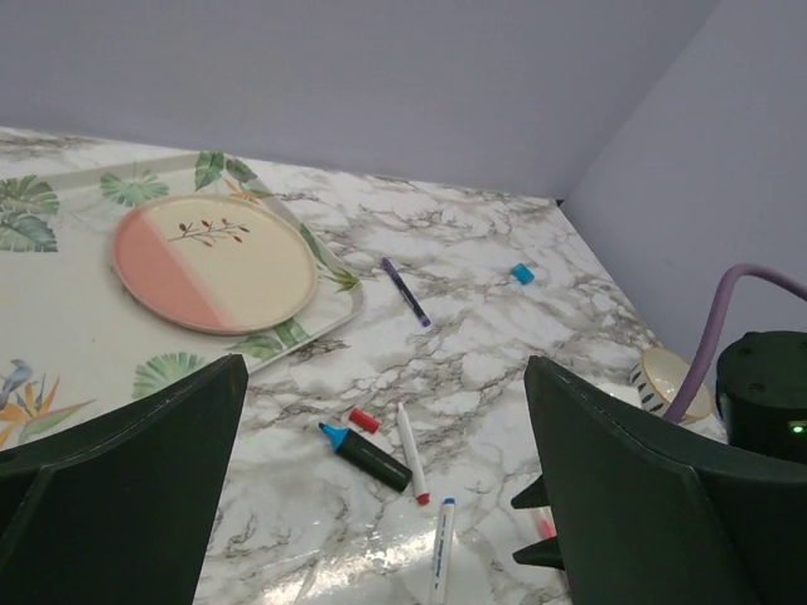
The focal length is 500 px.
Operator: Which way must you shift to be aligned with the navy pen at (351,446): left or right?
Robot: Left
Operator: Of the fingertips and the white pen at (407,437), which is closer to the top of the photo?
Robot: The fingertips
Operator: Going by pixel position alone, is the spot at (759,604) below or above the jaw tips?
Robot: Below
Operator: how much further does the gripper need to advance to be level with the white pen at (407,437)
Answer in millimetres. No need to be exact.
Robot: 134 millimeters
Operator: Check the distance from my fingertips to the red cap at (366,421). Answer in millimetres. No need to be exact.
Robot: 349 millimeters
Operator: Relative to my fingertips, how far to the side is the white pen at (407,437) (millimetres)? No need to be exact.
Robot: 7 millimeters to the right
